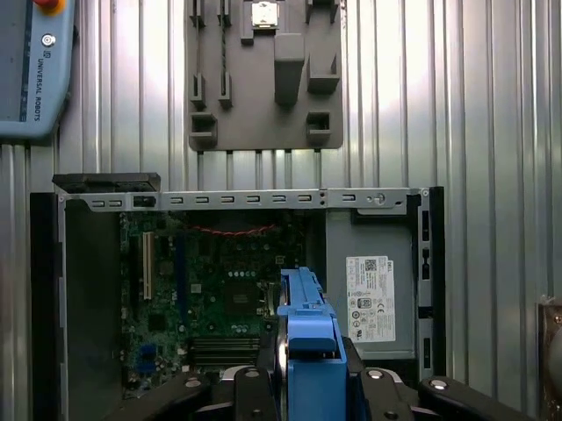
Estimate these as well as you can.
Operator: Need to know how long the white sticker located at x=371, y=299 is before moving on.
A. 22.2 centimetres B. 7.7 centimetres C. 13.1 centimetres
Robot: B. 7.7 centimetres
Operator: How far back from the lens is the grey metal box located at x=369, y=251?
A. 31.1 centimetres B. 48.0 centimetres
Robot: A. 31.1 centimetres
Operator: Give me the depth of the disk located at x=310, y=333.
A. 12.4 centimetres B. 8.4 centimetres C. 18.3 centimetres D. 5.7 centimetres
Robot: A. 12.4 centimetres
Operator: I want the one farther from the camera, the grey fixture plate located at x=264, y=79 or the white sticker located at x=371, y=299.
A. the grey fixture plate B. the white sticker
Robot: A. the grey fixture plate
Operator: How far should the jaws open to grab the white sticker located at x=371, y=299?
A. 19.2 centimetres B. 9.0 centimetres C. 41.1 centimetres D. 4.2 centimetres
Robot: D. 4.2 centimetres
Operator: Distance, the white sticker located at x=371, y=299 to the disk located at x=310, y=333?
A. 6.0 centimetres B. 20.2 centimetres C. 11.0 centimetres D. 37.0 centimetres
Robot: B. 20.2 centimetres
